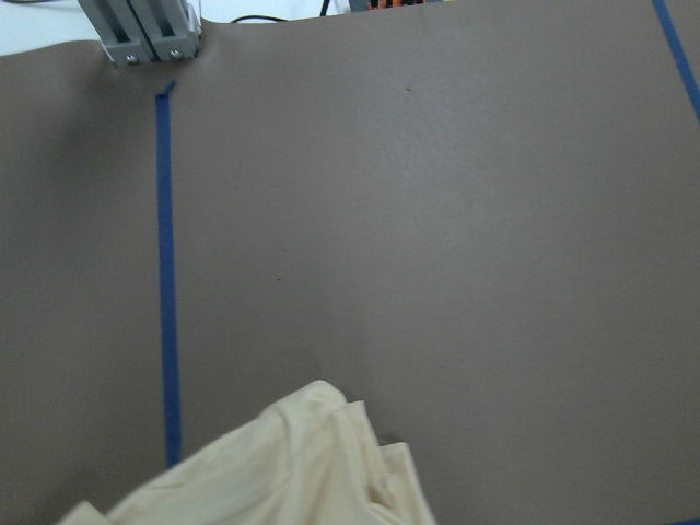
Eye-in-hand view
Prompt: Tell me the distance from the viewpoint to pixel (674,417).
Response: Its depth is about 0.310 m.

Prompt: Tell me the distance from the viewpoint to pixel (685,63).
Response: Its depth is about 0.391 m.

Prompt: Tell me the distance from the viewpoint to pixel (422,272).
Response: Its depth is about 0.340 m.

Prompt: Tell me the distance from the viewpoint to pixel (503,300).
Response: Its depth is about 0.334 m.

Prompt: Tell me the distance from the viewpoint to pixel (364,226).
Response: Its depth is about 0.350 m.

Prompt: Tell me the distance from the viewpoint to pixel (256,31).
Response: Its depth is about 0.401 m.

